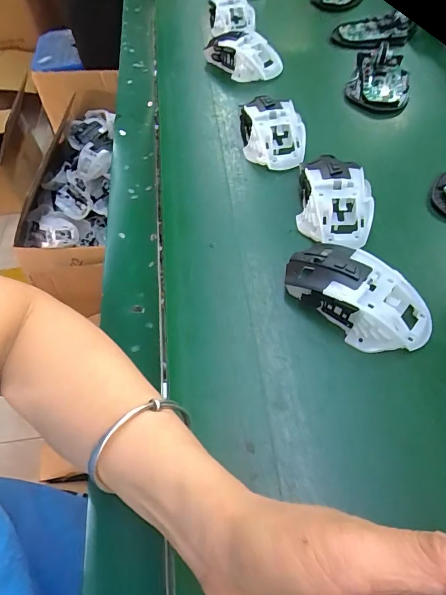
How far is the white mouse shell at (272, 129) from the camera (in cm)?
41.1
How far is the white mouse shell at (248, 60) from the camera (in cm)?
51.3
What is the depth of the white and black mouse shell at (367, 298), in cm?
29.6
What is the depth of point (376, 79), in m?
0.451
